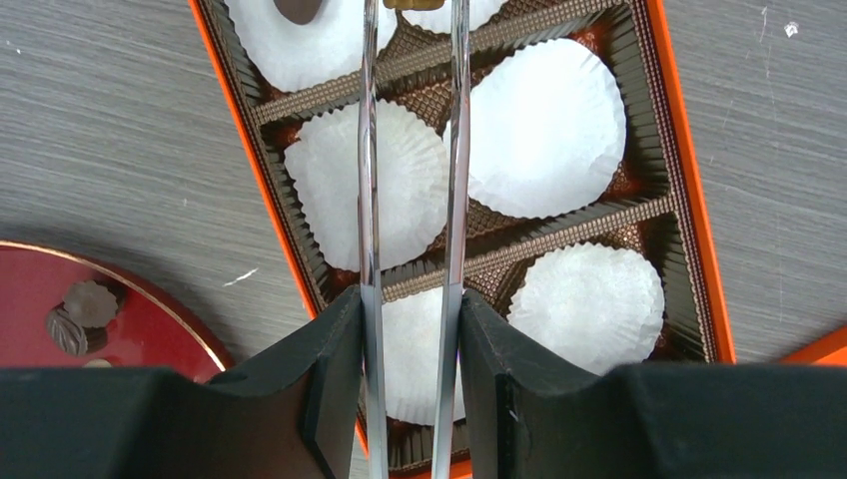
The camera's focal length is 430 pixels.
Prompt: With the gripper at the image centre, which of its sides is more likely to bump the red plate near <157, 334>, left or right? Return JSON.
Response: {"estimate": "left"}

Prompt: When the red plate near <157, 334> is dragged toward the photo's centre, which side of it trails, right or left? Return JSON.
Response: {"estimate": "left"}

